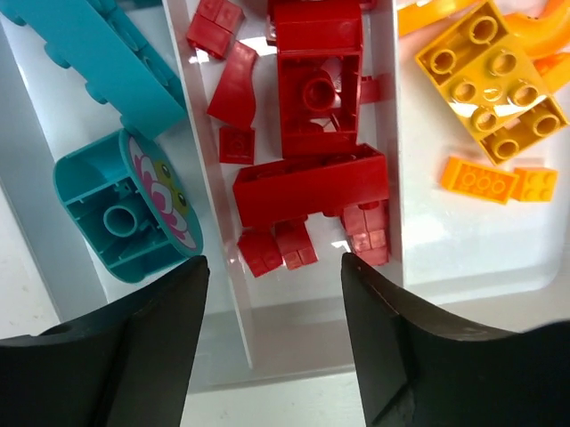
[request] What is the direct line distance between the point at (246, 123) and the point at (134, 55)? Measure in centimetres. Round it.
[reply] The distance is about 5 cm.
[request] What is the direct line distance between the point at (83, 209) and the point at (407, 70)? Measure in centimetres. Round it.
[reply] The distance is about 15 cm.
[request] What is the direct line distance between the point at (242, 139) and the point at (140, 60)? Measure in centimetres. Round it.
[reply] The distance is about 5 cm.
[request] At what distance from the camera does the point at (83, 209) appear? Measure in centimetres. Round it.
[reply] Maybe 14 cm.
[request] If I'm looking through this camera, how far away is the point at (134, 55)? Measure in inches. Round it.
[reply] It's 5 in away.
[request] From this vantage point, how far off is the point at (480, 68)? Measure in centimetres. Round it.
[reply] Estimated at 14 cm.
